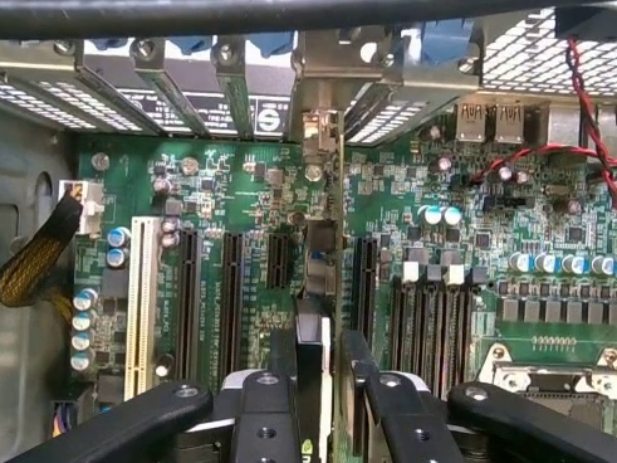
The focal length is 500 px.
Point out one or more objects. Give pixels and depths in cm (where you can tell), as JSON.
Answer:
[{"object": "gpu", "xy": [313, 350]}, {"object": "mobo", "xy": [244, 200], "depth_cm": 24.1}]

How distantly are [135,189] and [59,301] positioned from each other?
0.209ft

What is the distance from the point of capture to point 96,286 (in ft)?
0.768

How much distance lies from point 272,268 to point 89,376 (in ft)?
0.336

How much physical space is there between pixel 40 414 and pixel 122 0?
208 mm

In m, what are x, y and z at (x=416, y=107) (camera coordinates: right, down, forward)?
(0.034, -0.039, 0.155)

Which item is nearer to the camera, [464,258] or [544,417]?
[544,417]

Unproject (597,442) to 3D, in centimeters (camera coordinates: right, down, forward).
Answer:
(5.0, 3.6, 8.9)

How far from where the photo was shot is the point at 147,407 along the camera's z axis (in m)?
0.099

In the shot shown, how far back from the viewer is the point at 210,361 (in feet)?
0.786

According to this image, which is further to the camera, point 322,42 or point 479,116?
point 479,116

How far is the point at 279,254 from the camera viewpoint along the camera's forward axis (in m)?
0.236

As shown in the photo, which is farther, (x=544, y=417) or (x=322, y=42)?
(x=322, y=42)

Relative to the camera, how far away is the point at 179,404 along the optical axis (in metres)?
0.100

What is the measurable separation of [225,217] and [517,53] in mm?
143

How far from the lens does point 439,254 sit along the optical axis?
24.9 cm

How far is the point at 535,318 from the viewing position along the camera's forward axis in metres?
0.249

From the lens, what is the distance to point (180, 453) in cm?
9.7
